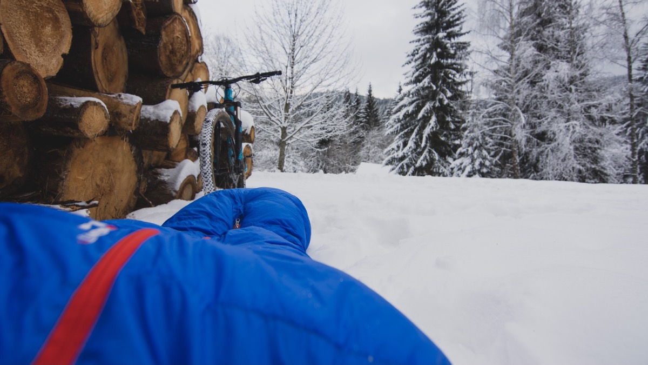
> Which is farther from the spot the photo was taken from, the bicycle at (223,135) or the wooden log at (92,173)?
bicycle
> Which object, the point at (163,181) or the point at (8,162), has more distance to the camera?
point at (163,181)
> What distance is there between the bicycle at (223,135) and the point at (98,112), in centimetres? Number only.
120
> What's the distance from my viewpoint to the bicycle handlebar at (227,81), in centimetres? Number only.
238
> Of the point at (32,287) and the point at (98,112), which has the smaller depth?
point at (32,287)
